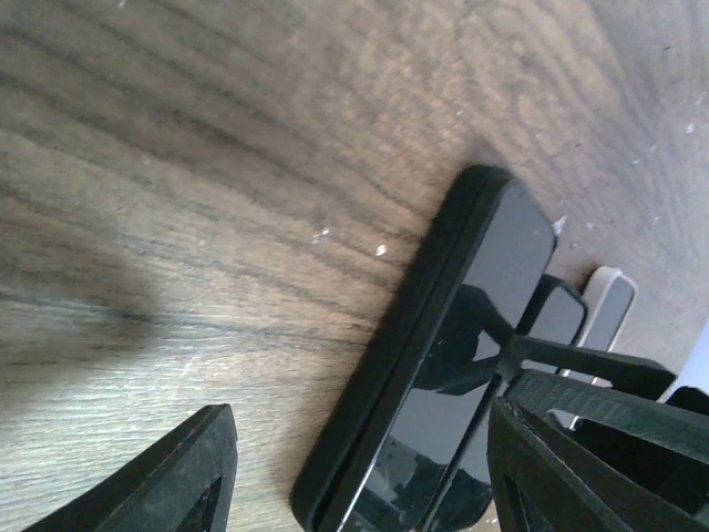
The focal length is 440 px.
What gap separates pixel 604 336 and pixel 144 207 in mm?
300

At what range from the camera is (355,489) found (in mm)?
151

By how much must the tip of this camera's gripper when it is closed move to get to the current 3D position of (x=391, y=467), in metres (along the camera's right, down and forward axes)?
(0.012, 0.039, 0.067)

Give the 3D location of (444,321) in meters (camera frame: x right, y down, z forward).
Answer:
(0.030, 0.019, 0.155)

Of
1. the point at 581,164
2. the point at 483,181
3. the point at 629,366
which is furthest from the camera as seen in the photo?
the point at 581,164

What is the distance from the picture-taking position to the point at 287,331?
130 mm

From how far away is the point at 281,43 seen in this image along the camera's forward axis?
0.10m

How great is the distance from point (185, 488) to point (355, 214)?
3.34 inches

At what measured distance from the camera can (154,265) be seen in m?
0.10

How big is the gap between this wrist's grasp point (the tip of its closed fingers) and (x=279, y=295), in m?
0.05

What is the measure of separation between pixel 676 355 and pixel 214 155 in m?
0.69

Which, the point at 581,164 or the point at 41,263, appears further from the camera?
the point at 581,164

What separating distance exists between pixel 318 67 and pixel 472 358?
0.13 m

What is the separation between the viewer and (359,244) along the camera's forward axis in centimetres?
13.6

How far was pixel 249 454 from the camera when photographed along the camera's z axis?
137mm

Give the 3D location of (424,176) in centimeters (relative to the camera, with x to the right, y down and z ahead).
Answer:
(2.2, -3.1, 14.5)

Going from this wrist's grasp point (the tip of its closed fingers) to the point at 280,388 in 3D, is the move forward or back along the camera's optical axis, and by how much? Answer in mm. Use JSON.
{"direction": "forward", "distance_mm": 41}

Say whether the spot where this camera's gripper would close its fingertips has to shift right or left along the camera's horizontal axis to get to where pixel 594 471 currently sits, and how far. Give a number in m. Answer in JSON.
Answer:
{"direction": "right", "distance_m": 0.033}

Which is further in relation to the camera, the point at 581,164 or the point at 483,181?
the point at 581,164

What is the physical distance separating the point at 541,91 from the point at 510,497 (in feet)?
0.50

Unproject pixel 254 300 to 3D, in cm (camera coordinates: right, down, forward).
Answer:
(-2.9, 0.8, 11.8)

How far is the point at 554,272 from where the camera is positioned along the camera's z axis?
0.24 m

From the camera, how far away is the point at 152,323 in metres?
0.10

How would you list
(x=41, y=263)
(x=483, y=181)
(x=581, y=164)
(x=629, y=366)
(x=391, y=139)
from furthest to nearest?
(x=581, y=164) > (x=629, y=366) > (x=483, y=181) > (x=391, y=139) > (x=41, y=263)

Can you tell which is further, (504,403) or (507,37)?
(507,37)

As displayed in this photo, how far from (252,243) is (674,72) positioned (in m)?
0.27

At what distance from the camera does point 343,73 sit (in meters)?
0.11
